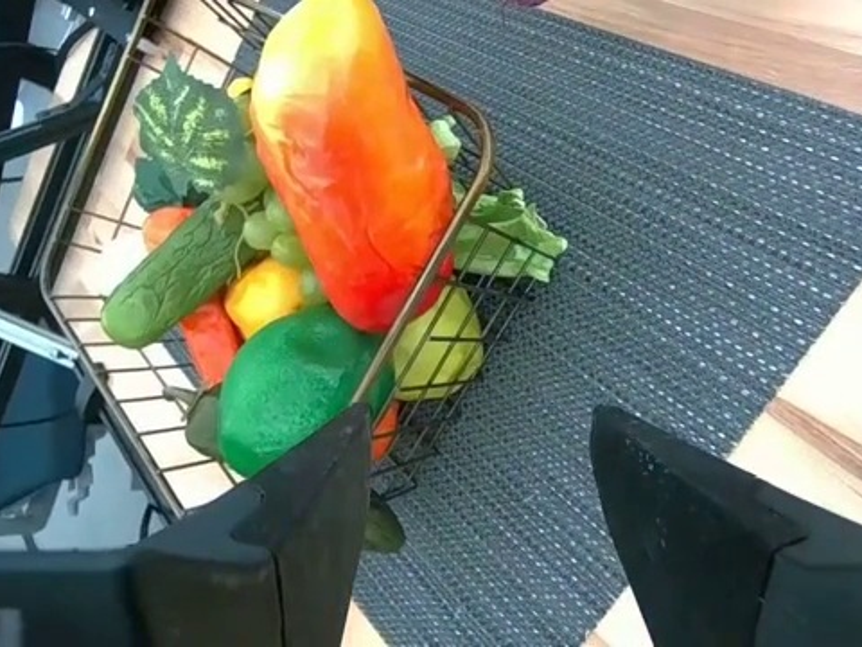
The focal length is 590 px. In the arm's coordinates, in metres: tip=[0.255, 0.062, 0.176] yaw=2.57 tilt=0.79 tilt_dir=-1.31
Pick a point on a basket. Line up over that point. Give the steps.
Basket: at (483, 151)
Spot straight below the gripper: (708, 417)
Error right in the picture ~ -0.038 m
Error up in the picture ~ 0.089 m
Picture right, in the arm's axes = (cos(yaw), sin(yaw)) = (cos(2.57), sin(2.57)) = (-0.841, 0.541)
Picture up, in the arm's axes = (-sin(yaw), cos(yaw)) = (-0.541, -0.841)
Move = error right * picture right + error up * picture up = -0.038 * (-0.841, 0.541) + 0.089 * (-0.541, -0.841) = (-0.016, -0.095) m
New position = tip + move = (0.255, 0.062) + (-0.016, -0.095) = (0.239, -0.033) m
Length of the move = sqrt((-0.016)**2 + (-0.095)**2) = 0.096 m
Already lined up (within 0.02 m)? 0.096 >= 0.02, so no
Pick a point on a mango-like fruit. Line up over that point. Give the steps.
Mango-like fruit: at (351, 164)
Spot straight below the gripper: (708, 417)
Error right in the picture ~ -0.068 m
Error up in the picture ~ 0.081 m
Picture right, in the arm's axes = (cos(yaw), sin(yaw)) = (cos(2.57), sin(2.57)) = (-0.841, 0.541)
Picture up, in the arm's axes = (-sin(yaw), cos(yaw)) = (-0.541, -0.841)
Move = error right * picture right + error up * picture up = -0.068 * (-0.841, 0.541) + 0.081 * (-0.541, -0.841) = (0.013, -0.105) m
New position = tip + move = (0.255, 0.062) + (0.013, -0.105) = (0.268, -0.043) m
Length of the move = sqrt(0.013**2 + (-0.105)**2) = 0.106 m
Already lined up (within 0.02 m)? 0.106 >= 0.02, so no
